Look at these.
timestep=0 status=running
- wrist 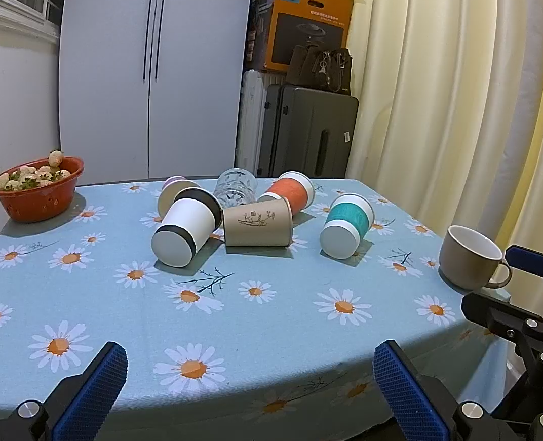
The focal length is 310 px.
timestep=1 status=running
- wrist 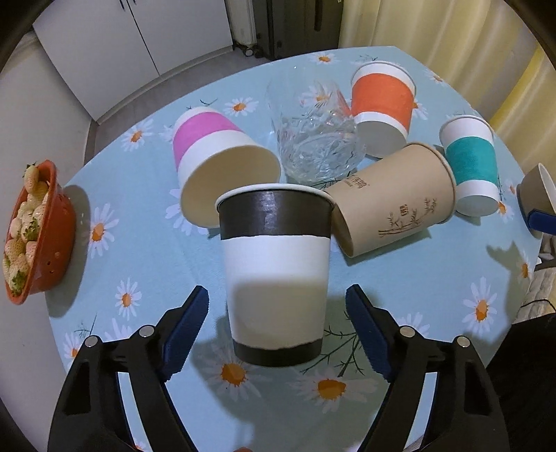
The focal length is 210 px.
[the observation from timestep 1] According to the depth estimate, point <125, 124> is 851 mm from the camera.
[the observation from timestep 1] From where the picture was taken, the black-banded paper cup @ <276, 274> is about 100 mm away.
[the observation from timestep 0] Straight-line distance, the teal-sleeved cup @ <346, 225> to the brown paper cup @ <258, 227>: 120 mm.
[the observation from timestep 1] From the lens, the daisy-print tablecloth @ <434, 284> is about 150 mm away.
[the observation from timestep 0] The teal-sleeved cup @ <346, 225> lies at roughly 418 mm from the camera.
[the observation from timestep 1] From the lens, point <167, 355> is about 62 mm away.
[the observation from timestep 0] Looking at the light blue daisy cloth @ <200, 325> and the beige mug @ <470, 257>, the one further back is the beige mug.
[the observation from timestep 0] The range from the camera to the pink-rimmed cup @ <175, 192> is 434 mm.
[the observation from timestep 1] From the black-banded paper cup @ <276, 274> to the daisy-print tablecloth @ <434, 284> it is 151 mm.
